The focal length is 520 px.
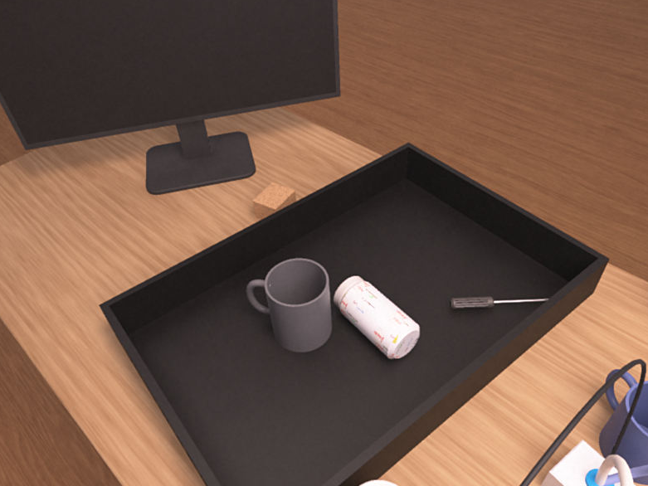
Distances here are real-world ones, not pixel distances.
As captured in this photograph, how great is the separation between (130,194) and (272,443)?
0.60 m

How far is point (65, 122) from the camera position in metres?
0.96

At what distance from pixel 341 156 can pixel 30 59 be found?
1.914ft

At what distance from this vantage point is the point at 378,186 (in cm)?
97.0

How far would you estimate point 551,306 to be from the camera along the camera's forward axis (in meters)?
0.68

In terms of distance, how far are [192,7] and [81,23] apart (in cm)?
18.2

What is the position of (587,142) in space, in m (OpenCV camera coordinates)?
(1.329, -0.508, 2.631)

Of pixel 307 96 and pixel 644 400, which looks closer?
pixel 644 400

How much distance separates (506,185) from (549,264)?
5.577ft

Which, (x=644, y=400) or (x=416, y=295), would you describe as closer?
(x=644, y=400)

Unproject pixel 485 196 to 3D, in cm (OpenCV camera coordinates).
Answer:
(26.7, -7.7, 86.1)

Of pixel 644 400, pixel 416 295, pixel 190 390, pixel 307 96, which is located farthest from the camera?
pixel 307 96

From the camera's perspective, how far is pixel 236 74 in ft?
3.20

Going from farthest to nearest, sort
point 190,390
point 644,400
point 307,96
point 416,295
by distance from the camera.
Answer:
point 307,96
point 416,295
point 190,390
point 644,400

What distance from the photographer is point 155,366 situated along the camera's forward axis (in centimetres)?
73.2

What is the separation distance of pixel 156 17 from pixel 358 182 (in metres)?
0.44

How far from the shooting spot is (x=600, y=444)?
0.62 m

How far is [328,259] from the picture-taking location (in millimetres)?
866

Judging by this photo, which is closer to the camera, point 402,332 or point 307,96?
point 402,332

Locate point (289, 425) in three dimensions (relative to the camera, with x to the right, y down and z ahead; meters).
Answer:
(-0.044, 0.232, 0.658)

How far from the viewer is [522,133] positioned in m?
2.71

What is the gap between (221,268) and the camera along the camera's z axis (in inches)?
32.45

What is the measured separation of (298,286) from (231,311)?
0.383 feet
